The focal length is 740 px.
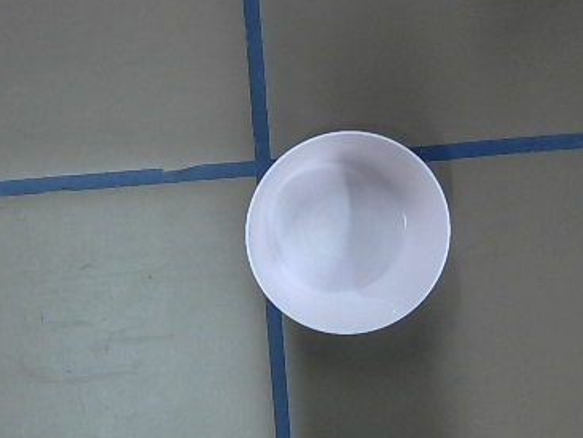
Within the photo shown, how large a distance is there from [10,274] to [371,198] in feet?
0.783

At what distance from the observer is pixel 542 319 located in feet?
1.614

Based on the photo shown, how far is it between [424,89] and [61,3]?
232 mm

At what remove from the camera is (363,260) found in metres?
0.480

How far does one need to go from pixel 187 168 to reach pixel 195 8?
9.8 centimetres

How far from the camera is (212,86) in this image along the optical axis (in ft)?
1.529

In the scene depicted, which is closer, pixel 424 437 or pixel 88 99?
pixel 88 99

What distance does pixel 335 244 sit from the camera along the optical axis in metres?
0.478

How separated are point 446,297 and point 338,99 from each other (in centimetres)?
14.6

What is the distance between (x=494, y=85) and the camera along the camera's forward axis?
1.562ft

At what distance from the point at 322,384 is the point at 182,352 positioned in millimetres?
95

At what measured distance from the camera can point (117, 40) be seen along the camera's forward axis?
0.460 metres

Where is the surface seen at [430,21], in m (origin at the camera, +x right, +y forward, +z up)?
(0.086, 0.470, 0.122)

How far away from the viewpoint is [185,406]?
0.484m

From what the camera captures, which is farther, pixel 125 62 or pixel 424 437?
pixel 424 437

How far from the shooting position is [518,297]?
0.490 m

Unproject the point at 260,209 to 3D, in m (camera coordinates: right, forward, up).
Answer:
(-0.019, 0.455, 0.006)

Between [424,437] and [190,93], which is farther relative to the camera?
[424,437]

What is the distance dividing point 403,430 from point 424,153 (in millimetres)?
184

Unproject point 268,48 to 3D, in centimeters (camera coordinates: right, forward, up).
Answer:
(-1.5, 46.6, 10.6)

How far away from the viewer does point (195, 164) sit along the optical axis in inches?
18.49
